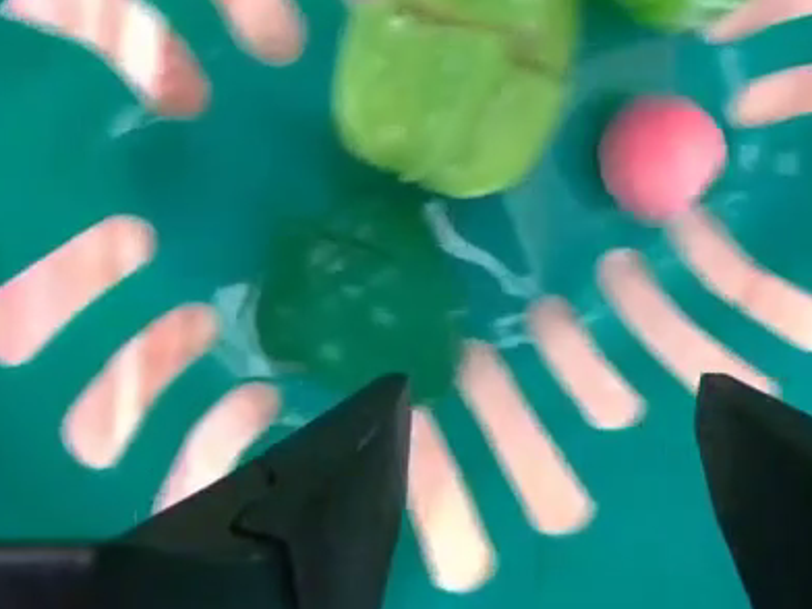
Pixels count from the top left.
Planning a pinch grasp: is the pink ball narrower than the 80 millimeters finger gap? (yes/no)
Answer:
Yes
